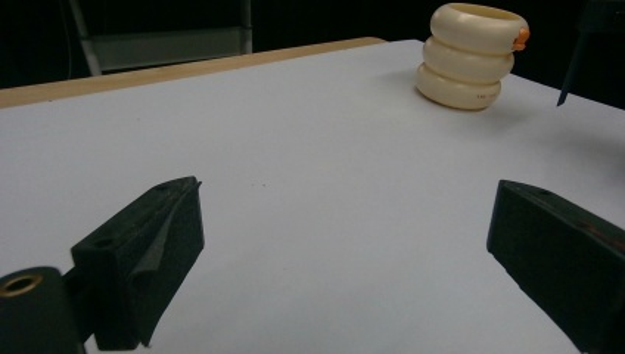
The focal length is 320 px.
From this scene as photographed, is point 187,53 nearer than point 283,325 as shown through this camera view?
No

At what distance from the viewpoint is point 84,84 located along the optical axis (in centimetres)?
38.3

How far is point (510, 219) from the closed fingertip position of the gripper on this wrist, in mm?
52

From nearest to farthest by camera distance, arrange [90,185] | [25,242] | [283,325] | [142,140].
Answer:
[283,325], [25,242], [90,185], [142,140]

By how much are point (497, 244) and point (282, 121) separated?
0.837 ft

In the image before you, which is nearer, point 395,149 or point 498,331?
point 498,331

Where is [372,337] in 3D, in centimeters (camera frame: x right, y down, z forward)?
(3.0, 8.0, 15.9)

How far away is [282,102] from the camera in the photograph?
353 mm

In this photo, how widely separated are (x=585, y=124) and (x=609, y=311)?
441 mm

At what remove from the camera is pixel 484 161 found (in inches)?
11.83

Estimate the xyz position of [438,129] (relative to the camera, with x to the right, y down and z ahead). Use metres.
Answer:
(0.134, -0.052, 0.341)

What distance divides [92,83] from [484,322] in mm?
464

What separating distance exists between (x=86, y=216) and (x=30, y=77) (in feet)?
5.118

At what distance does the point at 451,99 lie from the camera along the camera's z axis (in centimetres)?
37.1

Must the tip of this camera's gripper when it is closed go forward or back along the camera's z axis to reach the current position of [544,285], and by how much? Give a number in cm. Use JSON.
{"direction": "back", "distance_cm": 3.8}

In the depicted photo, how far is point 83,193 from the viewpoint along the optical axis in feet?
0.701

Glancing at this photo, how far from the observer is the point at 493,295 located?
0.185 metres

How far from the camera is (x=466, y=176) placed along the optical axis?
278 mm

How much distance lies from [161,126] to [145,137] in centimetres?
2.2

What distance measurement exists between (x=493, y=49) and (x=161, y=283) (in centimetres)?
37.7

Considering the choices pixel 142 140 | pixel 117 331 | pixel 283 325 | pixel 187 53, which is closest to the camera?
pixel 117 331

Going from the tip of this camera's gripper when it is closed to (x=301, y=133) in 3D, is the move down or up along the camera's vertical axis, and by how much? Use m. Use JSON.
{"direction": "up", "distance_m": 0.049}

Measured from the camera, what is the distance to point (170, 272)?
0.075 metres

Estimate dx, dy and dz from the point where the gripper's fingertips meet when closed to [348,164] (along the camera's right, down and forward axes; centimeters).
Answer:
(2.1, -1.8, 16.0)

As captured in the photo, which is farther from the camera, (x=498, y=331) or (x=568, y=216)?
(x=498, y=331)

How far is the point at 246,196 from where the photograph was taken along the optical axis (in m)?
0.229

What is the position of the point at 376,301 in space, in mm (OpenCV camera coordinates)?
(35, 68, 174)
